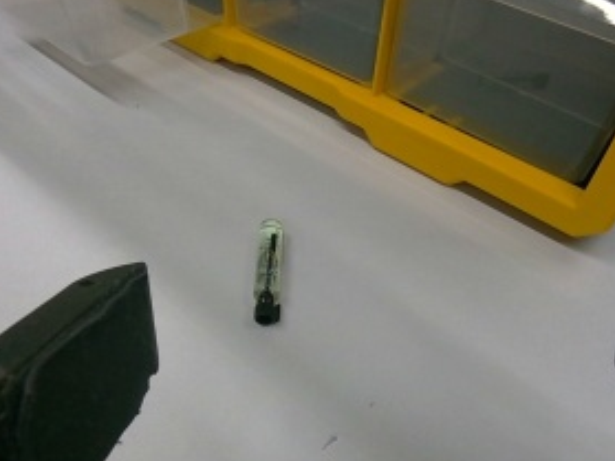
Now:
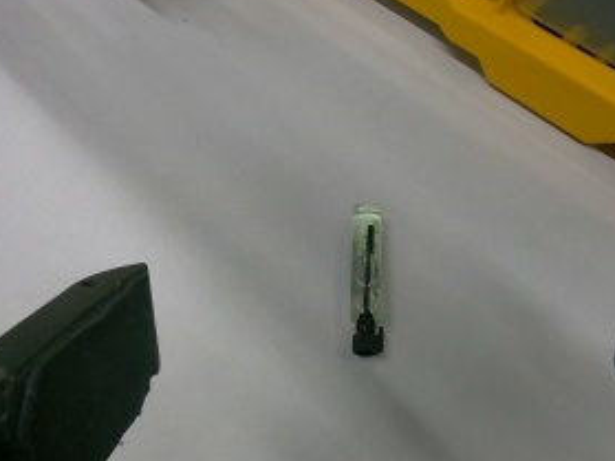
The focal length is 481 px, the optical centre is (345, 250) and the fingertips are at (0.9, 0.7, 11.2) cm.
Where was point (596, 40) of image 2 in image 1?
[447, 114]
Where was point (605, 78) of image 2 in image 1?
[455, 137]
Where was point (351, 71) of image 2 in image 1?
[266, 139]
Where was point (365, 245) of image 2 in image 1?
[269, 245]
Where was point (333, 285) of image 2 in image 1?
[243, 277]
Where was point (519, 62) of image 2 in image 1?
[392, 129]
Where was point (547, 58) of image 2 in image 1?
[414, 125]
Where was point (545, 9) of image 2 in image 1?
[408, 94]
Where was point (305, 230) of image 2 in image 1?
[222, 239]
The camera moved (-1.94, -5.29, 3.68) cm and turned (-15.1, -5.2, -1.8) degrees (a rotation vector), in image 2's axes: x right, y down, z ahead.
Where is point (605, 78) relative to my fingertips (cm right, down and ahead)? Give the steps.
In image 1: (455, 137)
Lens distortion: small
With the camera's turn undone = (455, 137) rotated by (15.1, 5.2, 1.8) degrees = (523, -10)
Parallax in y = -10 − 78 = -88 px
Pixels from centre = -10 − 250 = -260 px
Depth = (focal length × move down − pixels from centre × move ahead) ÷ parallax = (481 × (-5.29) − (-260) × 3.68) ÷ (-88) = (-2544.49 − (-956.8)) ÷ (-88) = -1587.69 ÷ (-88) = 18.0 cm
Right of the camera = (x − centre x) × depth ÷ focal length = (605 − 345) × 18.0 ÷ 481 = 9.7 cm
Down from the camera = (y − centre y) × depth ÷ focal length = (78 − 250) × 18.0 ÷ 481 = -6.4 cm
From the fingertips = (right, down, depth) − fingertips = (9.7, -6.4, 18.0) − (0.9, 0.7, 11.2) = (8.8, -7.1, 6.8) cm
Would the fingertips close on that exact spot? no
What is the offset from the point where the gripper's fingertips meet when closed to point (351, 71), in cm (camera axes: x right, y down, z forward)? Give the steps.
In image 1: (266, 139)
Lens distortion: small
With the camera's turn undone = (266, 139) rotated by (15.1, 5.2, 1.8) degrees = (311, -7)
Parallax in y = -7 − 71 = -78 px
Pixels from centre = -7 − 250 = -257 px
Depth = (focal length × move down − pixels from centre × move ahead) ÷ parallax = (481 × (-5.29) − (-257) × 3.68) ÷ (-78) = (-2544.49 − (-945.76)) ÷ (-78) = -1598.73 ÷ (-78) = 20.5 cm
Right of the camera = (x − centre x) × depth ÷ focal length = (351 − 345) × 20.5 ÷ 481 = 0.3 cm
Down from the camera = (y − centre y) × depth ÷ focal length = (71 − 250) × 20.5 ÷ 481 = -7.6 cm
From the fingertips = (right, down, depth) − fingertips = (0.3, -7.6, 20.5) − (0.9, 0.7, 11.2) = (-0.6, -8.3, 9.3) cm
Would the fingertips close on that exact spot? no
